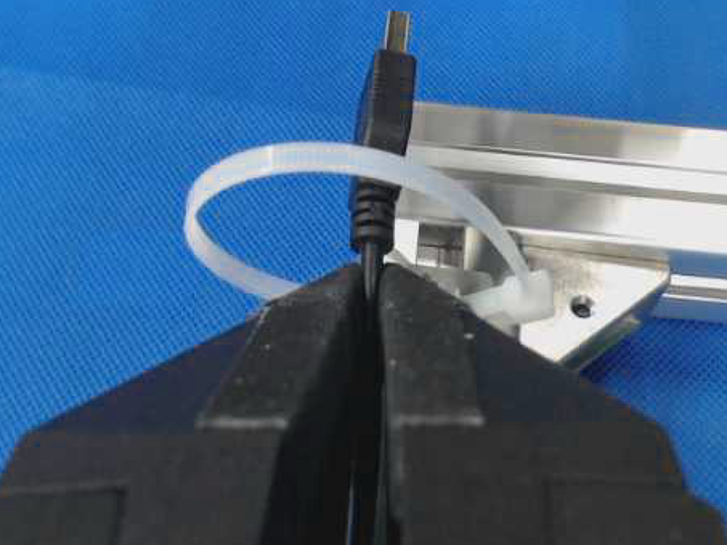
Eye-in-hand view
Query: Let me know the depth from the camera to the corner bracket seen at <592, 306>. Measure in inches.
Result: About 7.5 inches from the camera.
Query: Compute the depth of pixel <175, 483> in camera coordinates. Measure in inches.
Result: It's 3.1 inches away.
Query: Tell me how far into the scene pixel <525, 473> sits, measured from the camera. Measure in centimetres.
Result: 8.0 centimetres or so.
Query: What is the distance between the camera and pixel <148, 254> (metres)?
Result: Estimated at 0.226 metres.
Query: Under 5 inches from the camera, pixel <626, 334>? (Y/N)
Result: N
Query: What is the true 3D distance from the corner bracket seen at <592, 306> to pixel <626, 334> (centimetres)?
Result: 1.6 centimetres
